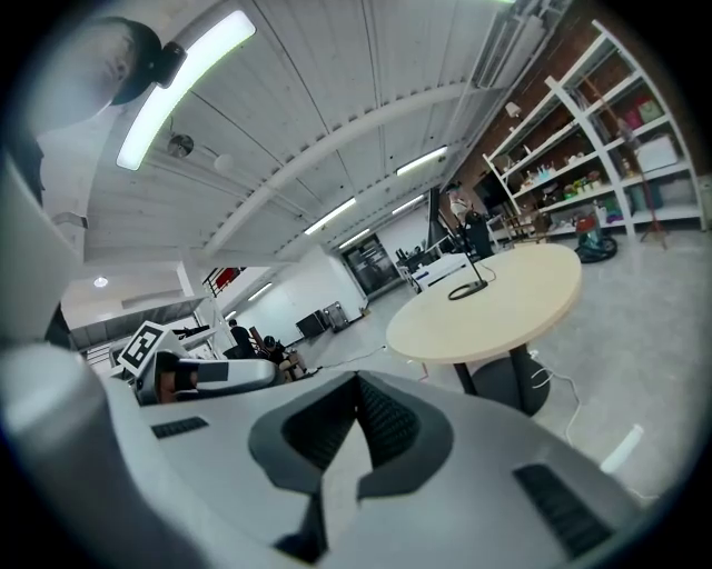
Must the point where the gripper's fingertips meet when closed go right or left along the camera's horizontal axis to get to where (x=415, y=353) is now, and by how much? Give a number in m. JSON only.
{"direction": "right", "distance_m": 0.194}

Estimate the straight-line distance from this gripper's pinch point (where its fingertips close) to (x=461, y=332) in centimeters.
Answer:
50.3

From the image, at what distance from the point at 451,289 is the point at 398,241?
425.6 cm

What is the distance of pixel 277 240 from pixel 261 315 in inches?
109.18

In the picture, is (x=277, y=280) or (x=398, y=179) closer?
(x=398, y=179)

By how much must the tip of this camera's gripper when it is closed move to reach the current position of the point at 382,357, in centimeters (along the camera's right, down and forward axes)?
(32.5, 89.6, 211.1)

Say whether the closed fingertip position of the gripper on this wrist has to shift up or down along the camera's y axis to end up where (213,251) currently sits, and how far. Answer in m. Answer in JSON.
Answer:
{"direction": "up", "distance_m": 0.657}

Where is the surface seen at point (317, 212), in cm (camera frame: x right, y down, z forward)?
(-94.3, -173.1, 354.9)

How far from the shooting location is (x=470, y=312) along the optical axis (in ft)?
1.804

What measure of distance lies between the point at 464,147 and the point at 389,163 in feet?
7.560

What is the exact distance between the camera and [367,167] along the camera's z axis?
9.257ft

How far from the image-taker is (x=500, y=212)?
3.168 metres

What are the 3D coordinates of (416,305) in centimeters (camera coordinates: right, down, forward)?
(36.3, 10.2, 102.6)

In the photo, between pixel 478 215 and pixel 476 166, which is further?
pixel 476 166

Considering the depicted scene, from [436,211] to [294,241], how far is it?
4.062 metres

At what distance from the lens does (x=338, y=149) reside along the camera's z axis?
6.669 ft

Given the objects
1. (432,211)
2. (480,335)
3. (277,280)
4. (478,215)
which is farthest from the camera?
(277,280)

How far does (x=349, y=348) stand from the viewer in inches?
128.47

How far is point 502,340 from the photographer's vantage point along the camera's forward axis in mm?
326

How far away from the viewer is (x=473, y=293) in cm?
67.4

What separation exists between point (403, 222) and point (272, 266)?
3949 mm

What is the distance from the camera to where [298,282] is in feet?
15.961

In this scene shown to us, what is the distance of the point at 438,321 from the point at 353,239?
4.592m

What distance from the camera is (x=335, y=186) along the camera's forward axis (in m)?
2.939

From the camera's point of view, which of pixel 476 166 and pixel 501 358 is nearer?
pixel 501 358

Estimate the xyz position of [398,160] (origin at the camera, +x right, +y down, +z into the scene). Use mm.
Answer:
(856, -2784, 3057)

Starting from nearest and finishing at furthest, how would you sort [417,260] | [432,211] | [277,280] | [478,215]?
[432,211] < [478,215] < [417,260] < [277,280]
